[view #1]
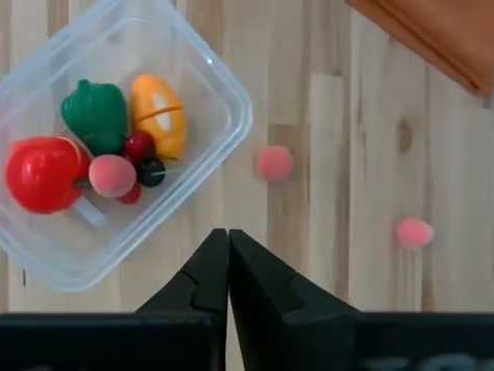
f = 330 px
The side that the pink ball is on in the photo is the left.
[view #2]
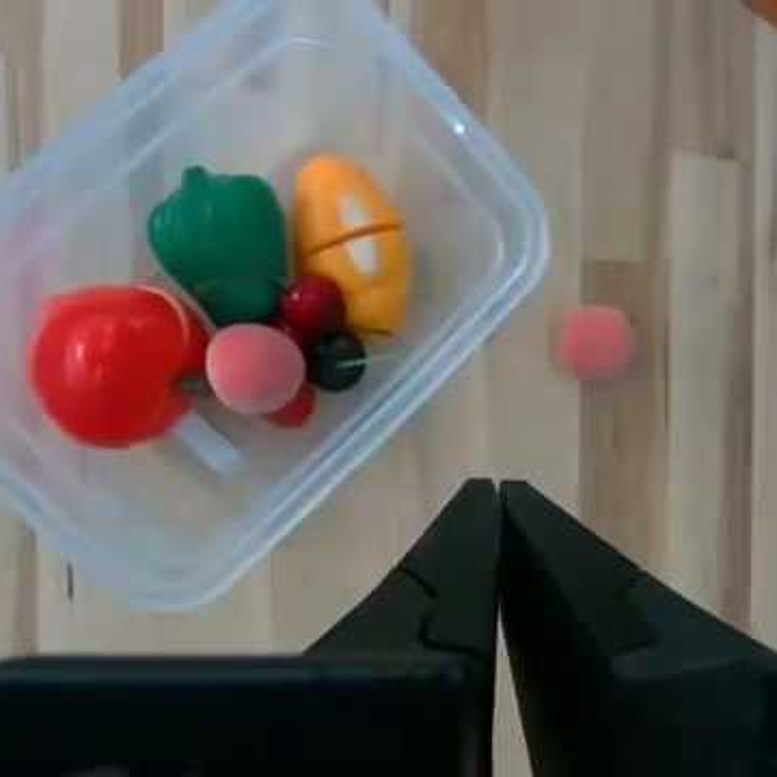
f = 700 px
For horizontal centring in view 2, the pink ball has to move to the right.
